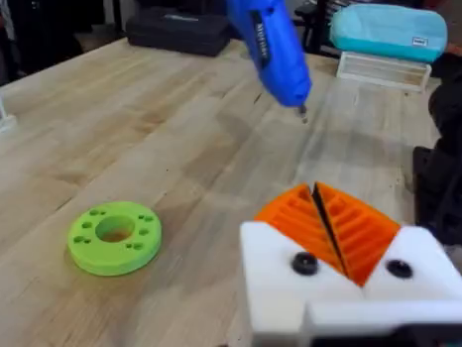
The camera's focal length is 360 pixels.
Edge to edge, the white angular plastic holder at (392,72) spans 2.2 in.
Taking its longest dimension, the white angular plastic holder at (392,72) measures about 7.4 in.
